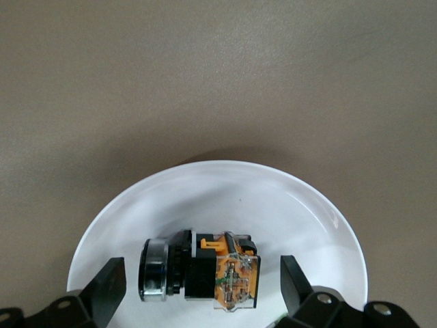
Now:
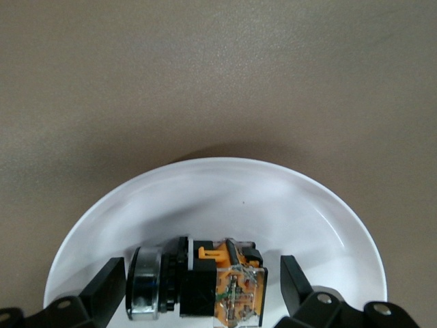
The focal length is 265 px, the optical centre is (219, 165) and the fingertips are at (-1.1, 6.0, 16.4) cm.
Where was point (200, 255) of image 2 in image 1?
[202, 246]
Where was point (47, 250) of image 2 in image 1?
[69, 242]
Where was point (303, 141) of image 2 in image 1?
[292, 145]
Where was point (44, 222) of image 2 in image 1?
[66, 218]
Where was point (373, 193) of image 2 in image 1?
[355, 190]
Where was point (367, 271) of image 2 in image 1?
[350, 258]
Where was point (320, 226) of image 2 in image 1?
[309, 220]
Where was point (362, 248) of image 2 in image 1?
[345, 238]
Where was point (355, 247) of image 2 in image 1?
[339, 237]
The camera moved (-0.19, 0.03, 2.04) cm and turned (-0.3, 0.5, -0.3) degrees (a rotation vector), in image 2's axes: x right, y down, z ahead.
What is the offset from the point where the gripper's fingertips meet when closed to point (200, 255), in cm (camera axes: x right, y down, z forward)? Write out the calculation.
Same point in image 1: (202, 246)
Lens distortion: small
Corrected for the turn = (202, 246) rotated by (0.3, -0.5, 0.3) degrees = (199, 244)
Shift in y = 244 - 255 = -11 px
Pixels from centre = 244 - 165 = 79 px
Depth = (focal length * move down - pixels from centre * move ahead) / shift = (265 * 0.03 - 79 * 2.04) / (-11) = (7.95 - 161.16) / (-11) = -153.21 / (-11) = 13.9 cm
Right of the camera = (x - centre x) * depth / focal length = (200 - 219) * 13.9 / 265 = -1.0 cm
Down from the camera = (y - centre y) * depth / focal length = (255 - 165) * 13.9 / 265 = 4.7 cm
From the fingertips = (right, down, depth) - fingertips = (-1.0, 4.7, 13.9) - (-1.1, 6.0, 16.4) = (0.1, -1.3, -2.5) cm
Between the fingers? maybe
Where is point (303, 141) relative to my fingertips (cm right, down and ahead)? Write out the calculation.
Same point in image 1: (292, 145)
Lens distortion: small
Corrected for the turn = (292, 145) rotated by (0.3, -0.5, 0.3) degrees = (290, 144)
Shift in x = 290 - 303 = -13 px
Pixels from centre = 290 - 219 = 71 px
Depth = (focal length * move right - pixels from centre * move ahead) / shift = (265 * (-0.19) - 71 * 2.04) / (-13) = (-50.35 - 144.84) / (-13) = -195.19 / (-13) = 15.0 cm
Right of the camera = (x - centre x) * depth / focal length = (303 - 219) * 15.0 / 265 = 4.8 cm
Down from the camera = (y - centre y) * depth / focal length = (141 - 165) * 15.0 / 265 = -1.4 cm
From the fingertips = (right, down, depth) - fingertips = (4.8, -1.4, 15.0) - (-1.1, 6.0, 16.4) = (5.9, -7.4, -1.4) cm
Between the fingers? no
